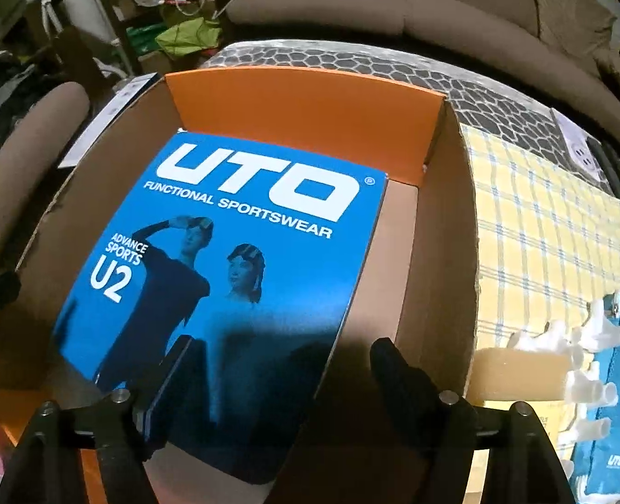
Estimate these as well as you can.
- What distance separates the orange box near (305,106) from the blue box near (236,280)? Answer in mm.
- 144mm.
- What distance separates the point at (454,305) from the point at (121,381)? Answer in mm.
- 164mm.
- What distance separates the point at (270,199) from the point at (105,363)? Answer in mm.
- 132mm.
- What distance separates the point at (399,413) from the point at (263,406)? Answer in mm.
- 61mm.
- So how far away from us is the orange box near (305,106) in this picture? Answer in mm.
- 196mm.
